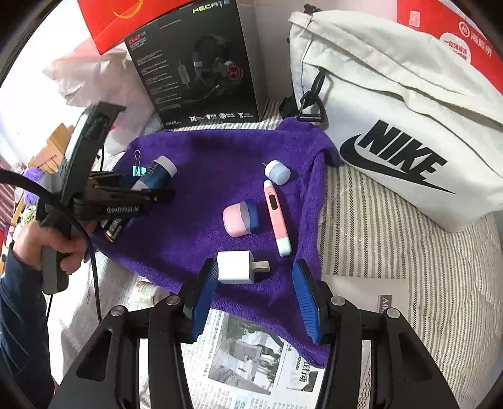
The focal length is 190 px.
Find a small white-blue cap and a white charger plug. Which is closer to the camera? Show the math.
Small white-blue cap: at (277, 172), depth: about 21.1 cm
White charger plug: at (235, 266), depth: about 15.6 cm
Depths: 15.6 < 21.1
Closer to the camera: white charger plug
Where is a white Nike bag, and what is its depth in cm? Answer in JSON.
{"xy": [393, 125], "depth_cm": 13.4}
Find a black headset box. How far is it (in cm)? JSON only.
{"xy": [201, 63], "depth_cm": 22.4}
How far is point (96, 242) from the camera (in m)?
0.191
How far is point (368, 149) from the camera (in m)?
0.174
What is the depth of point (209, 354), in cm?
14.4
